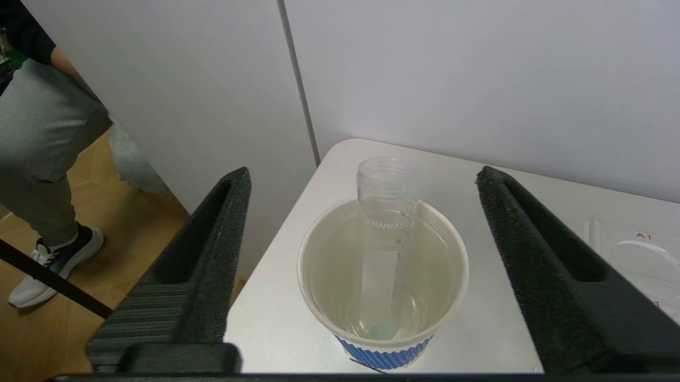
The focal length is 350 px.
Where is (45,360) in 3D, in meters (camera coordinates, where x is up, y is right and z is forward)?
(-0.510, -0.884, 1.027)

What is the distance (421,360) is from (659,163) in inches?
9.20

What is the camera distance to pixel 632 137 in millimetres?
257

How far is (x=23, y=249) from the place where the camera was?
1313mm

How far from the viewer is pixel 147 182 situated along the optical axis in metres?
0.781

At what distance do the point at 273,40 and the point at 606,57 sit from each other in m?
0.255

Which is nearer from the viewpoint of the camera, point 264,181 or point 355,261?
point 355,261

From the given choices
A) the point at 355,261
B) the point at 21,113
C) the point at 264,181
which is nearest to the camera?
the point at 355,261

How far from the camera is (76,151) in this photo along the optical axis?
3.060ft

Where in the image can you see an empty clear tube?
(384, 244)

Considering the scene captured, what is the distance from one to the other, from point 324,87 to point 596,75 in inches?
8.41

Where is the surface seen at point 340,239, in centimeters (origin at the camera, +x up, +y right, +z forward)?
(-2.9, 0.0, 20.5)

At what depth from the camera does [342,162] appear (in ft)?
1.140

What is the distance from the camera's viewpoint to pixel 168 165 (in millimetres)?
641

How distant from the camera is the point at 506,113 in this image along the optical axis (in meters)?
0.280

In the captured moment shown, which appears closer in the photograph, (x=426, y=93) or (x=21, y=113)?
(x=426, y=93)

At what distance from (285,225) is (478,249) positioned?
0.162 m

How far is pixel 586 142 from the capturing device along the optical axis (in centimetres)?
27.4
